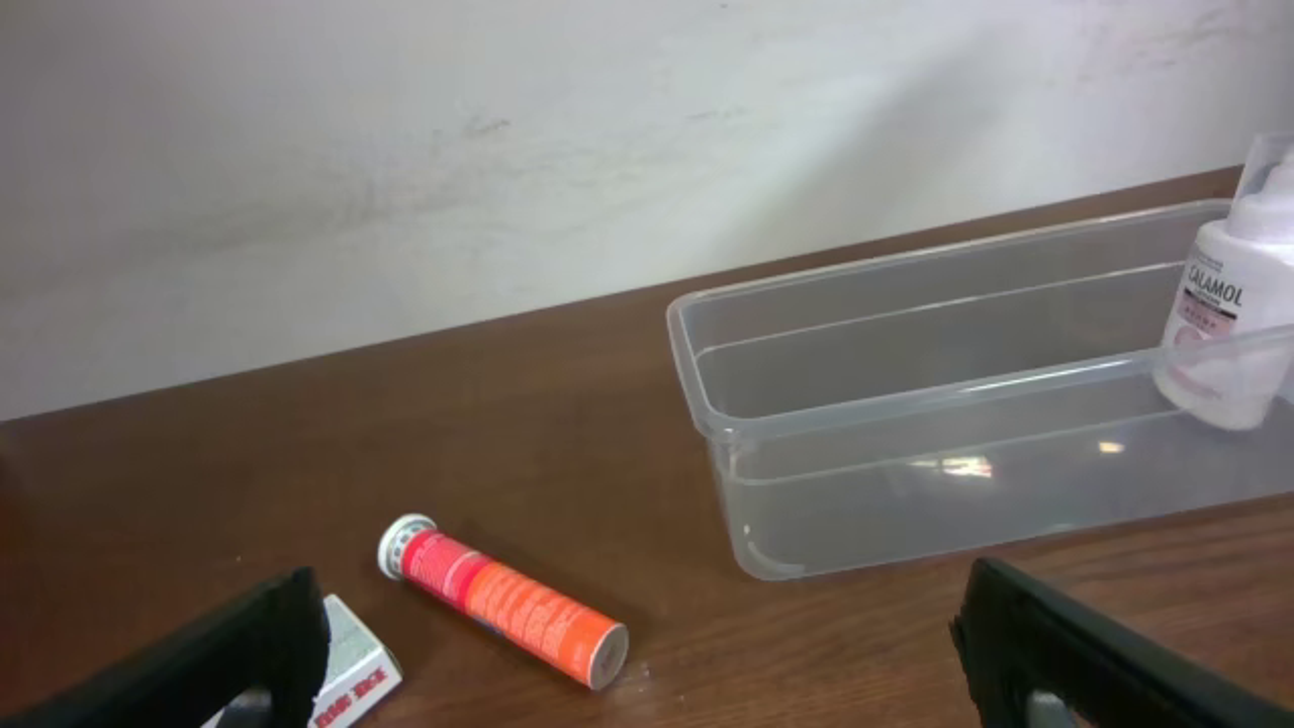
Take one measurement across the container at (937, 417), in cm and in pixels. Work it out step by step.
True size ≈ 15.0 cm
Opposite edges: (965, 243), (1018, 539)
Size in the image = √((1018 − 965)² + (539 − 243)²) = 301 px
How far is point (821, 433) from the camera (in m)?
0.254
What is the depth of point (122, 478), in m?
0.480
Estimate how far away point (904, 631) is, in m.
0.270
